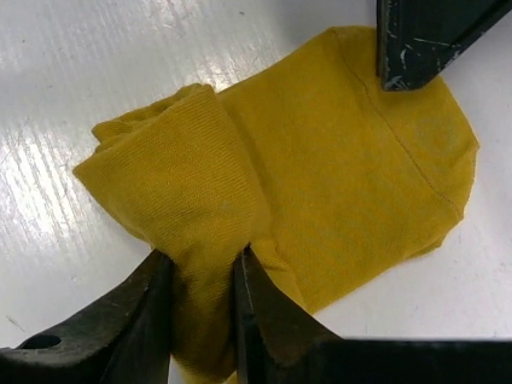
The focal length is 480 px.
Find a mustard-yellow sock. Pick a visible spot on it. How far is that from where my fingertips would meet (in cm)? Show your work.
Where the fingertips would meet: pixel (204, 256), depth ≈ 14.9 cm
Mustard-yellow sock: pixel (316, 168), depth ≈ 16.1 cm
Ahead = object depth − fingertip depth = 16.1 − 14.9 = 1.2 cm
Right of the fingertips ≈ 3.8 cm
Down from the fingertips ≈ -2.8 cm
Total distance = √(ahead² + right² + down²) = √(1.2² + 3.8² + (-2.8)²) = 4.9 cm
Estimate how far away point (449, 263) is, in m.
0.172
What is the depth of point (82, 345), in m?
0.073
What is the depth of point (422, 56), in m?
0.135
